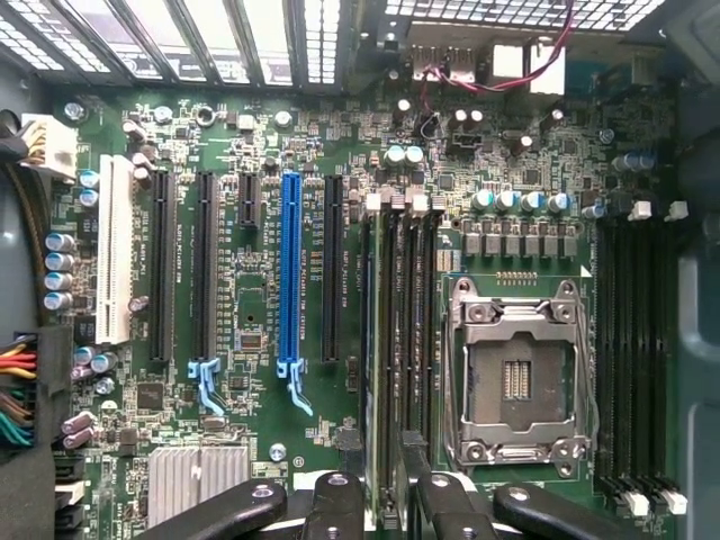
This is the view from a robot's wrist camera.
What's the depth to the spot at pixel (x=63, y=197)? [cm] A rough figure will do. About 21 cm.
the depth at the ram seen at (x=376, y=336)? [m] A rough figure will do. Maybe 0.20 m.
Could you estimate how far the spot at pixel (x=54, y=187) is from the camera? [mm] I'd estimate 212 mm.
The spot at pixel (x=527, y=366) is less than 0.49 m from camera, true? yes
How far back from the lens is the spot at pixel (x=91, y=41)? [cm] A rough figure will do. Estimated at 18 cm.
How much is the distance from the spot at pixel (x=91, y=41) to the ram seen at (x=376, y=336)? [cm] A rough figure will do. Roughly 17 cm in a straight line.
